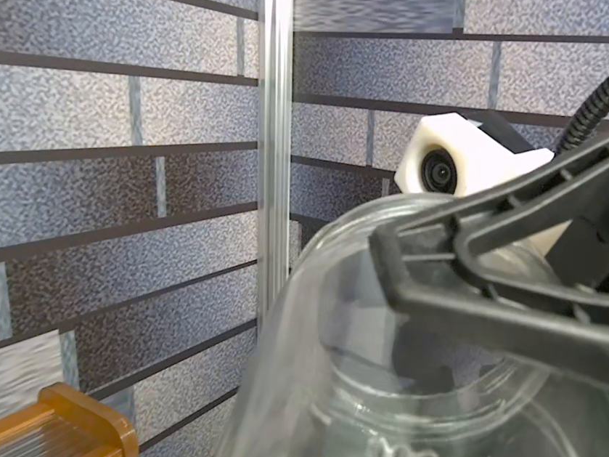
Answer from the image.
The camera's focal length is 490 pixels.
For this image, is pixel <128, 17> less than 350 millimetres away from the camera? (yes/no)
No
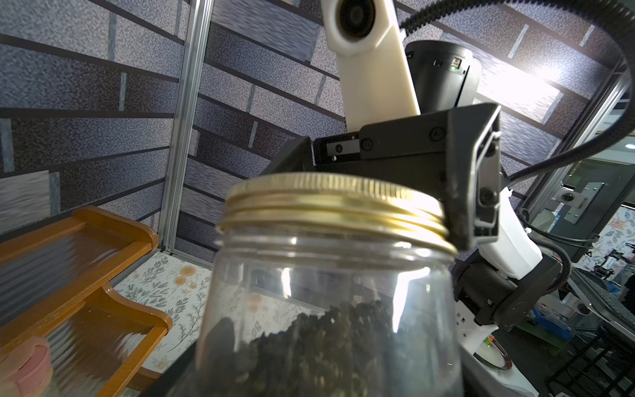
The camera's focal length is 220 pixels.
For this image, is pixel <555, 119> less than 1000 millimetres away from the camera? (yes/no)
Yes
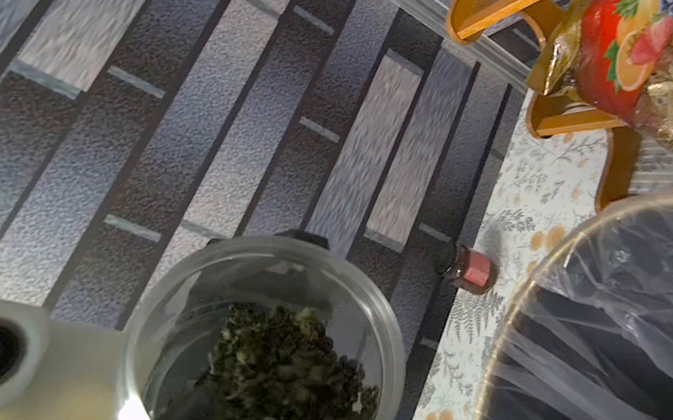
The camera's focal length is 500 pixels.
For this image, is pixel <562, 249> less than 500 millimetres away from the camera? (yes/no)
Yes
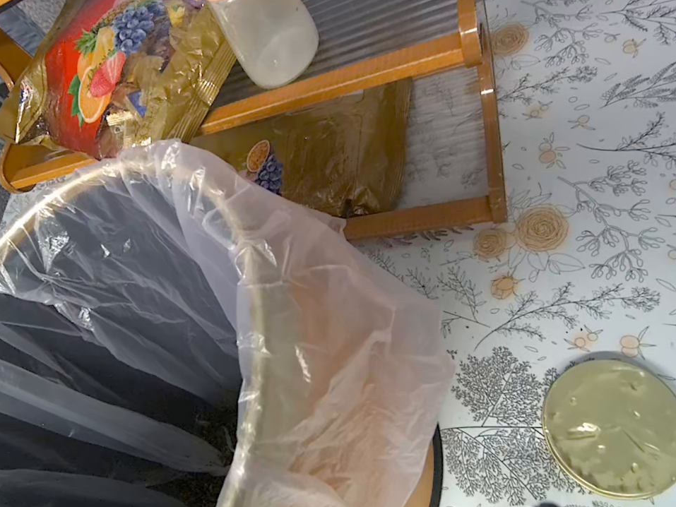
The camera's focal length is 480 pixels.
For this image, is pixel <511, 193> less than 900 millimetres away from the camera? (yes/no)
Yes
